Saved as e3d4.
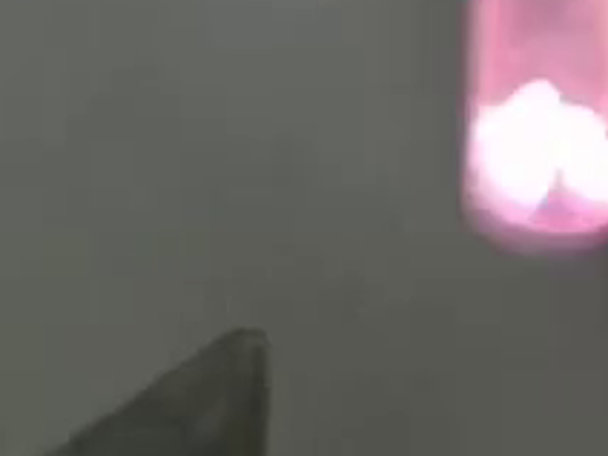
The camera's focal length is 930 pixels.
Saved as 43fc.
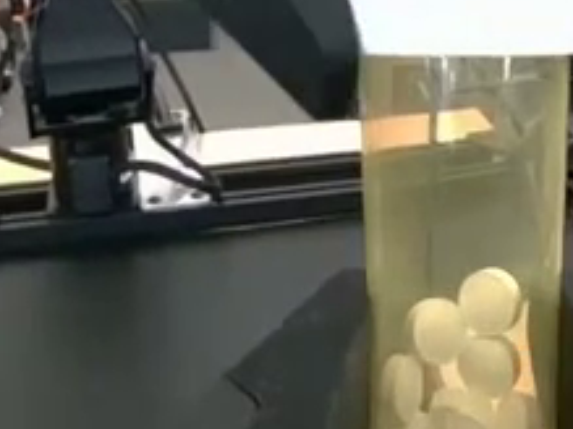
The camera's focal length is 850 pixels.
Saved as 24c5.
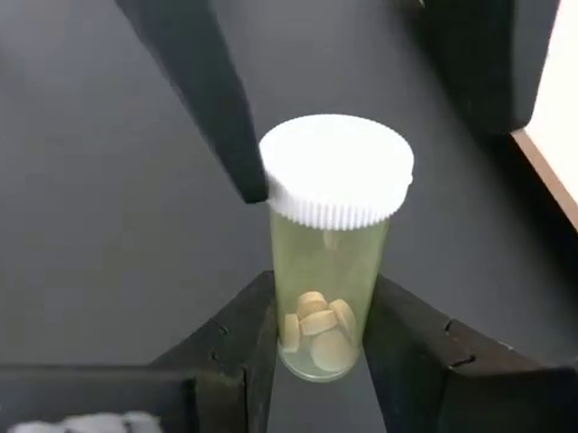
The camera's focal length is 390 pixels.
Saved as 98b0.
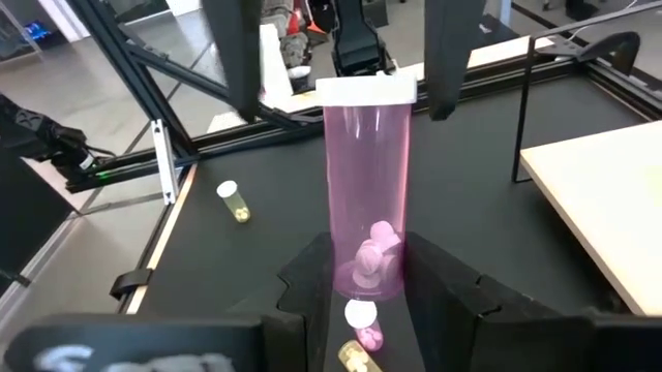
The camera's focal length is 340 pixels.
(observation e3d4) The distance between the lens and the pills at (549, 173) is 4.5 inches.
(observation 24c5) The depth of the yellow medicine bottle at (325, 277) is 2.9 inches.
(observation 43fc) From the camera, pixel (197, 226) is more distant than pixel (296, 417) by 21.9 inches.
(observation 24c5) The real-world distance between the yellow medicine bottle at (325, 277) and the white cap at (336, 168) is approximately 0.8 inches.
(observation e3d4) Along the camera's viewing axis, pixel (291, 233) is 10.5 inches out.
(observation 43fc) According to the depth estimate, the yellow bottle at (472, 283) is 3.5 inches from the camera.
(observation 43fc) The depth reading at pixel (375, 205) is 3.7 inches.
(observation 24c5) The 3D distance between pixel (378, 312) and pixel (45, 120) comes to 14.1 inches.
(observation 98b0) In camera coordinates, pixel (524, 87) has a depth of 13.5 inches.
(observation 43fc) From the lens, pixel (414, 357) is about 3.6 inches away.
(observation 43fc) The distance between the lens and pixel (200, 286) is 22.3 inches.
